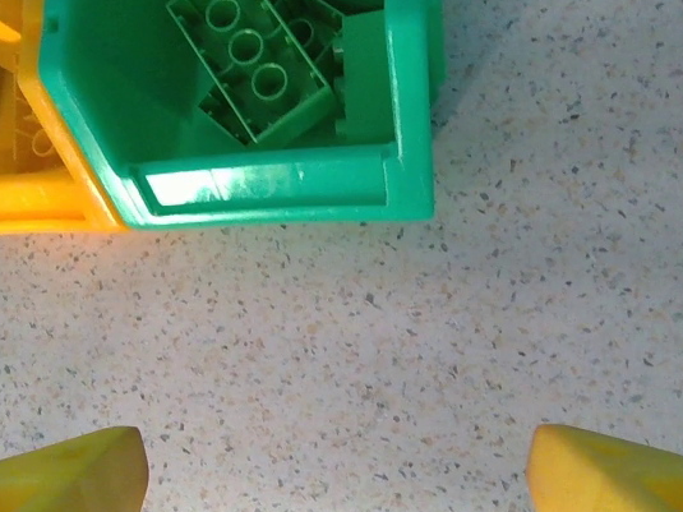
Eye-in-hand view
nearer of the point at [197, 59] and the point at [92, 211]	the point at [92, 211]
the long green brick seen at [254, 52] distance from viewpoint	0.181 m
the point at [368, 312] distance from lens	0.199 m
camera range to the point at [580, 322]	0.178 m
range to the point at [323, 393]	0.200 m
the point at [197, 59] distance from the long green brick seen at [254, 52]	0.067 m
